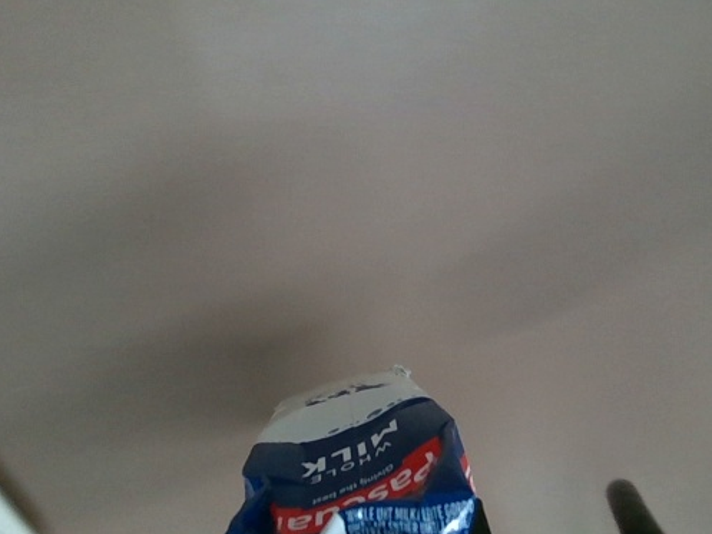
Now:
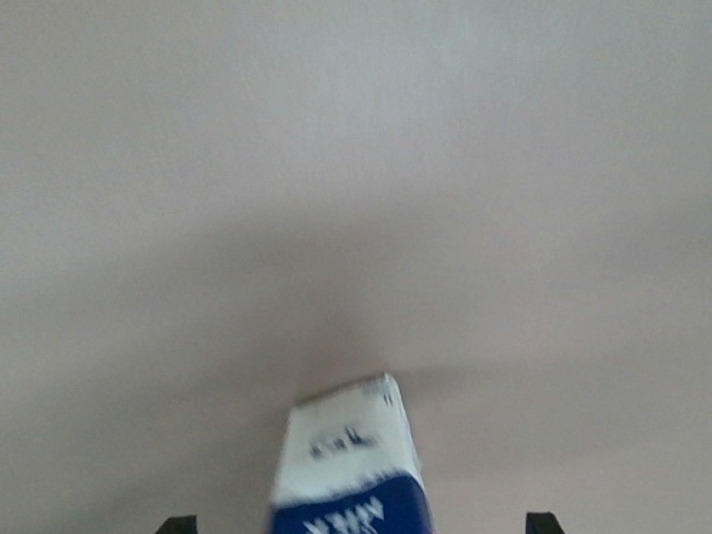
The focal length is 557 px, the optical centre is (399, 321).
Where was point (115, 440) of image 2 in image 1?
[356, 302]
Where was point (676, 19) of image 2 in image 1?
out of view
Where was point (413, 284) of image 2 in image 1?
[581, 179]
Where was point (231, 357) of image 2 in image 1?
[447, 236]
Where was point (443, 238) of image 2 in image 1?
[606, 144]
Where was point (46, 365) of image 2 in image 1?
[312, 243]
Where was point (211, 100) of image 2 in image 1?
[457, 34]
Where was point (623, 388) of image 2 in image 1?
out of view
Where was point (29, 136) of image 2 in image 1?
[321, 59]
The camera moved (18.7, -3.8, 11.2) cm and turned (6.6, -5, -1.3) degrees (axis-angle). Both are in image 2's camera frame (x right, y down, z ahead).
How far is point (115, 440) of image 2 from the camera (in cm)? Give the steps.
Same point in image 1: (356, 302)
Lens distortion: small
With the camera's turn undone = (356, 302) rotated by (-6.6, 5, 1.3) degrees = (404, 366)
Disparity in x = 404 − 115 = 289 px
Pixels from centre = 404 − 399 = 5 px
Depth = (focal length × move right − pixels from centre × move ahead) / disparity = (557 × 18.7 − 5 × 11.2) / 289 = (10415.9 − 56) / 289 = 10359.9 / 289 = 35.8 cm
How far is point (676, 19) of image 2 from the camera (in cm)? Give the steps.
Same point in image 1: out of view, so can't triangulate
Estimated depth ≈ 31.9 cm
